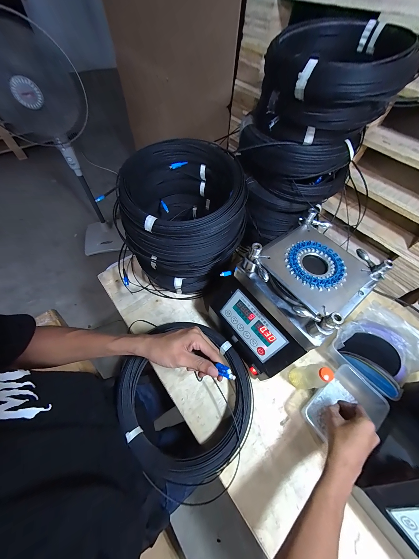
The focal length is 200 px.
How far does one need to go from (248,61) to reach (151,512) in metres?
1.35

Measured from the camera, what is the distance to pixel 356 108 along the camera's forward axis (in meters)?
0.41

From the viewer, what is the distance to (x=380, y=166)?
68.0cm

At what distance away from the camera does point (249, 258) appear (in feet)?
1.28

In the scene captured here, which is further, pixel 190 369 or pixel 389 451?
pixel 389 451

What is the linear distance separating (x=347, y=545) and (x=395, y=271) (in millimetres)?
786

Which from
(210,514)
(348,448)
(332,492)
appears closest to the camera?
(332,492)

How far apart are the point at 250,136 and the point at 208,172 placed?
0.462ft

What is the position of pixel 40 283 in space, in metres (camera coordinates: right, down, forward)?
(-1.349, 0.028, 1.565)

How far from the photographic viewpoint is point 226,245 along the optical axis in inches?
18.86

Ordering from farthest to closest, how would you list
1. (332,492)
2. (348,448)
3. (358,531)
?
(358,531) > (348,448) > (332,492)

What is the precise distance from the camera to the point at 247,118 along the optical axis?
56.7 centimetres

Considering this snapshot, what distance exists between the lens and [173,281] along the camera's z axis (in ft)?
1.82

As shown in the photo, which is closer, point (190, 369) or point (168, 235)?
point (190, 369)

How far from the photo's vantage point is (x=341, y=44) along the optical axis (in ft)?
1.60

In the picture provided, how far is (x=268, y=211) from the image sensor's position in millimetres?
619

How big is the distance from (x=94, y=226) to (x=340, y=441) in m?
2.01

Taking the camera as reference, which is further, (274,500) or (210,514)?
(210,514)

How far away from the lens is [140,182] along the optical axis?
0.55 m

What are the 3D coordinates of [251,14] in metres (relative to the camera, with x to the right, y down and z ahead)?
(0.146, -0.912, 0.674)

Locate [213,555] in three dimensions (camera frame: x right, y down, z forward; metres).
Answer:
(0.018, 1.197, 0.851)

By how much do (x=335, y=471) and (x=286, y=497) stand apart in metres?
0.17

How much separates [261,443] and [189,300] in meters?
0.40
